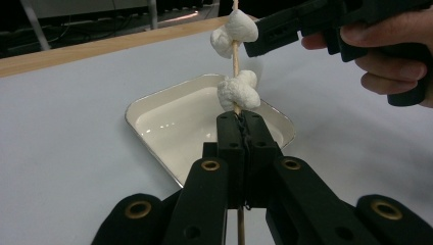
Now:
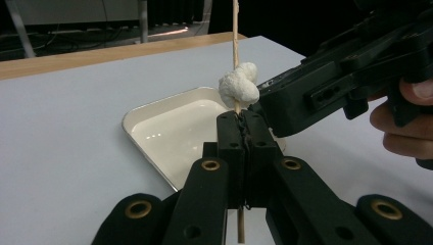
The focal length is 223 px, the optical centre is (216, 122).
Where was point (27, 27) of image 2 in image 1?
[40, 20]
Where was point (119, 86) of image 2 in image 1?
[124, 76]
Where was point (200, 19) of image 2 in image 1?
[210, 2]
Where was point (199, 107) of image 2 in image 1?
[205, 95]
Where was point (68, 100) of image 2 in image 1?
[74, 93]
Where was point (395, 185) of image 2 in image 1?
[418, 174]
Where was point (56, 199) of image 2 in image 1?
[62, 194]
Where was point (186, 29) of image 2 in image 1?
[196, 12]
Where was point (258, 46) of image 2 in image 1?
hidden
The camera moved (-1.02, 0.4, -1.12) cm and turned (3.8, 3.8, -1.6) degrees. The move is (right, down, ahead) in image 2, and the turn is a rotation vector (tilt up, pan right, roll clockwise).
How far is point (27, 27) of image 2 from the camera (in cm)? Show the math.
Match in image 1: (40, 20)
Lens distortion: small
Corrected for the turn = (40, 20) rotated by (-3.8, -3.8, 1.6) degrees = (23, 27)
Disparity in x = 23 - 27 = -4 px, too small to triangulate
Estimated depth ≈ 133.0 cm
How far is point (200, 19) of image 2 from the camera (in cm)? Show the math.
Match in image 1: (210, 2)
Lens distortion: small
Corrected for the turn = (210, 2) rotated by (-3.8, -3.8, 1.6) degrees = (199, 20)
Disparity in x = 199 - 200 = -1 px, too small to triangulate
Estimated depth ≈ 243.1 cm
